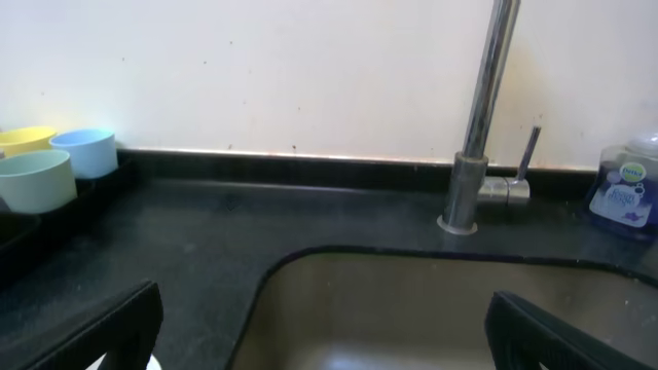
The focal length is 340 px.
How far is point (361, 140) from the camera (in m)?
0.487
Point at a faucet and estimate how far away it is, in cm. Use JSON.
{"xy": [474, 188], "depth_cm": 38.2}
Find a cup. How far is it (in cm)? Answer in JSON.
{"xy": [89, 147], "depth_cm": 43.6}
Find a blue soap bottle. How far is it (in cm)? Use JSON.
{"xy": [622, 196], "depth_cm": 39.2}
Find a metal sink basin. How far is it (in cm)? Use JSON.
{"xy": [357, 311], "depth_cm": 30.5}
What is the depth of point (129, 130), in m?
0.509
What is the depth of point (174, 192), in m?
0.486
